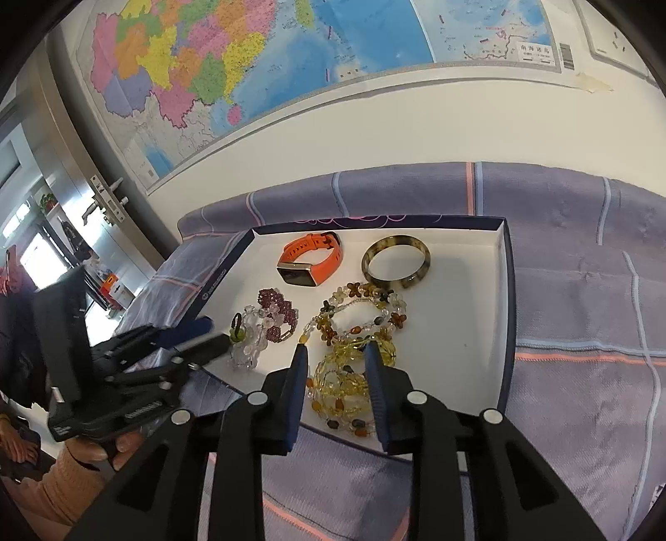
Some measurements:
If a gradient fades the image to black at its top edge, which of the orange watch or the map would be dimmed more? the map
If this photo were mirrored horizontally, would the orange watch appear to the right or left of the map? left
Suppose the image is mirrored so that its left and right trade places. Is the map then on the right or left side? right
